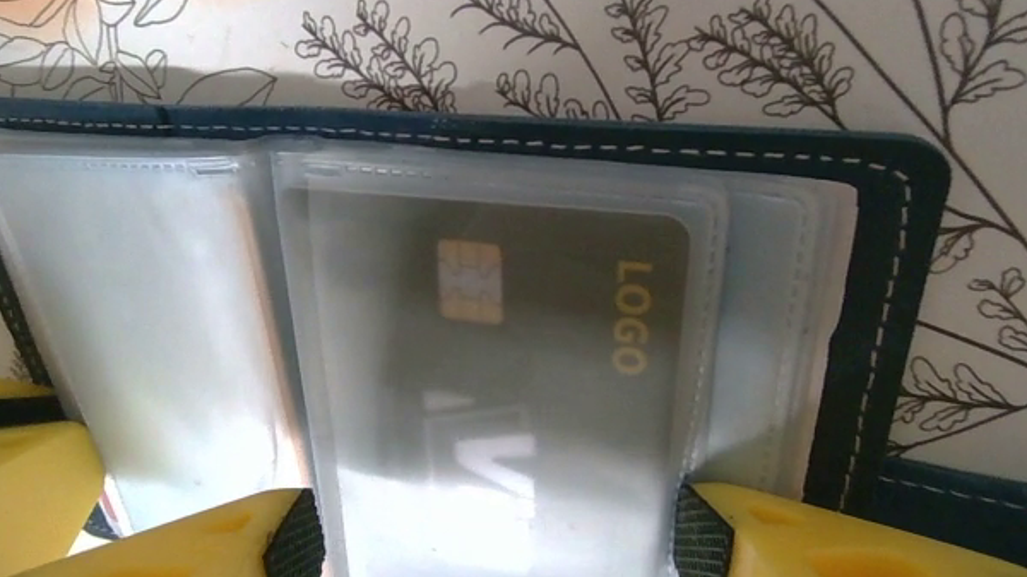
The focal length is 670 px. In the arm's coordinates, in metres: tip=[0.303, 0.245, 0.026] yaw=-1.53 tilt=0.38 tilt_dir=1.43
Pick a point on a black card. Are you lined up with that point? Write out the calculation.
Black card: at (504, 348)
Going straight down, the gripper lands at: (512, 491)
Gap right in the image ~ -0.001 m
Gap up in the image ~ 0.023 m
Image right, in the arm's axes = (cos(yaw), sin(yaw)) = (cos(-1.53), sin(-1.53)) = (0.041, -0.999)
Image up, in the arm's axes = (-sin(yaw), cos(yaw)) = (0.999, 0.041)
Move = gap right * image right + gap up * image up = -0.001 * (0.041, -0.999) + 0.023 * (0.999, 0.041) = (0.023, 0.002) m
New position = tip + move = (0.303, 0.245) + (0.023, 0.002) = (0.326, 0.247) m
Distance to move = sqrt(0.023**2 + 0.002**2) = 0.023 m
Lined up (within 0.02 m)? 0.023 >= 0.02, so no
